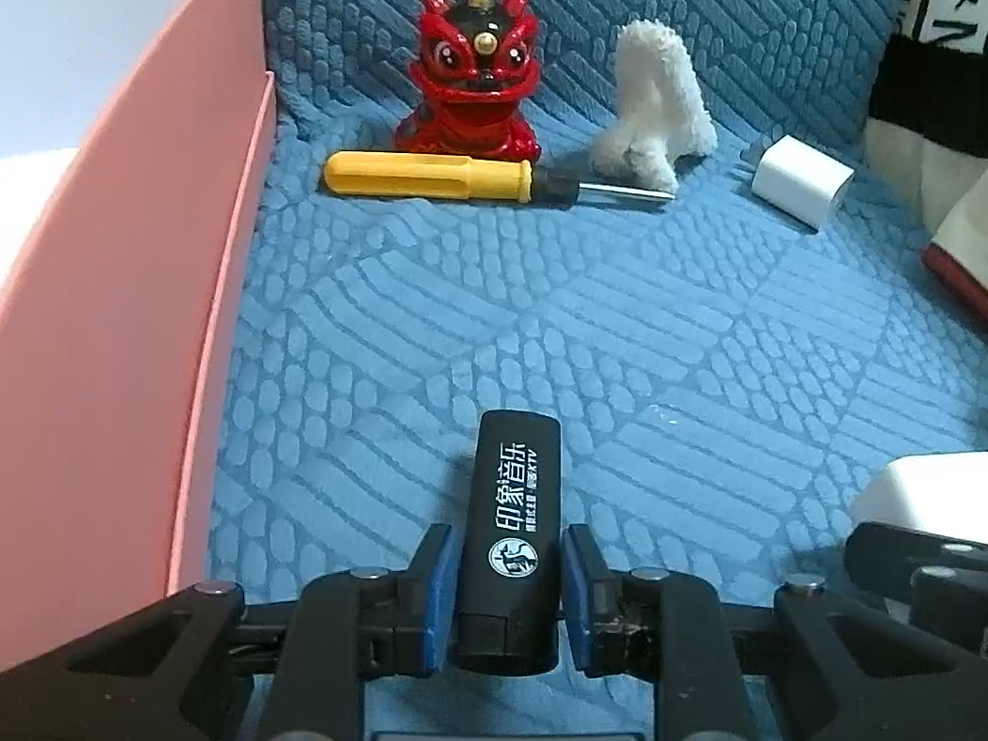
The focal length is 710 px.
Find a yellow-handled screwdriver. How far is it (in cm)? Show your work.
Location: (415, 176)
Edge pixels: (323, 171), (639, 188)
Size in pixels = √((639 - 323)² + (188 - 171)²) = 316 px
True size ≈ 14.5 cm
Distance = focal length · true size / size in pixels = 710 · 14.5 / 316 = 32.6 cm
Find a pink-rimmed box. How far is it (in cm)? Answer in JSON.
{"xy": [13, 166], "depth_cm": 30.0}
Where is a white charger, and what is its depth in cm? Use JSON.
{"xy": [795, 176], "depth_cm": 32.7}
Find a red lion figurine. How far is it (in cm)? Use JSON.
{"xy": [472, 69], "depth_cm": 28.3}
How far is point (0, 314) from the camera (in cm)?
8.4
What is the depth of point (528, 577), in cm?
15.0
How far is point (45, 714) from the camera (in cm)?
5.7
